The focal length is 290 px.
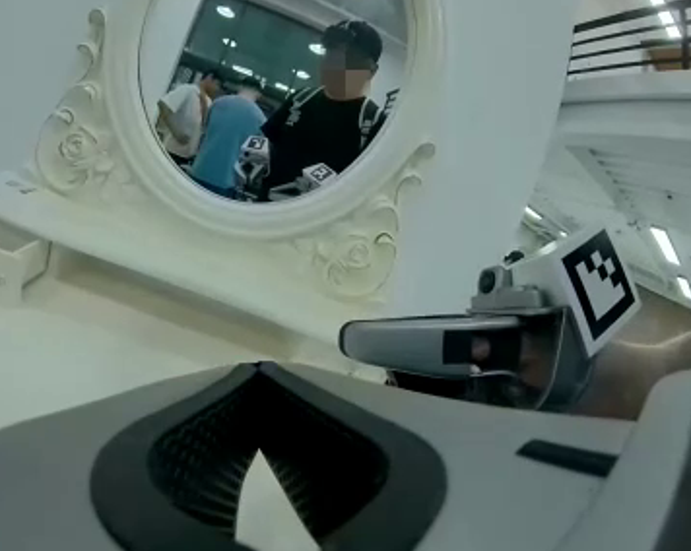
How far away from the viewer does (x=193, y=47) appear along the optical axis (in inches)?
13.27

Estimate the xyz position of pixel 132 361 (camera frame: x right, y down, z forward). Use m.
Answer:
(-0.244, 0.115, 0.288)

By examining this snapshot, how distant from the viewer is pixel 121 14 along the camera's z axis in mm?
243

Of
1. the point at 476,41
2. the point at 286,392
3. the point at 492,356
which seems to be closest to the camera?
the point at 286,392

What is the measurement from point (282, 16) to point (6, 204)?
1.750ft

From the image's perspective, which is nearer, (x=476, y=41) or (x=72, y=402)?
(x=72, y=402)

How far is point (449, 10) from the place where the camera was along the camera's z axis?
41.2cm

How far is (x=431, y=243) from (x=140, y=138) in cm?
55.2

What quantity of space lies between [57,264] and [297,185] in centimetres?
40.4

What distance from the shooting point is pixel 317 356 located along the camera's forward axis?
0.45m

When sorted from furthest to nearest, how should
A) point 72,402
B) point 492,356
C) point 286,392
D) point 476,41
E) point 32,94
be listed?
point 476,41 > point 32,94 > point 72,402 > point 492,356 > point 286,392

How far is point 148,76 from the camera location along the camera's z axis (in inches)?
12.72

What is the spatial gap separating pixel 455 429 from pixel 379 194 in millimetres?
460

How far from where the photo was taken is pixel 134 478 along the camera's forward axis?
0.140 feet

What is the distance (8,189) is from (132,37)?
316mm

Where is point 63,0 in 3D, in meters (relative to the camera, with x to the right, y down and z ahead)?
(-0.428, -0.453, 0.197)

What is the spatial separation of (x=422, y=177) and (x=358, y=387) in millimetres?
479

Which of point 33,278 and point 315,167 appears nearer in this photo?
point 33,278

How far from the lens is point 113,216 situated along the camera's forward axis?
1.194 feet

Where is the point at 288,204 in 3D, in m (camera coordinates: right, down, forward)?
(-0.091, -0.116, 0.468)

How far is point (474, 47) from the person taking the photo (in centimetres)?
47.1

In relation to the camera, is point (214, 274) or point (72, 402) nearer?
point (72, 402)

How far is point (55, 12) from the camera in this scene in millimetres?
200
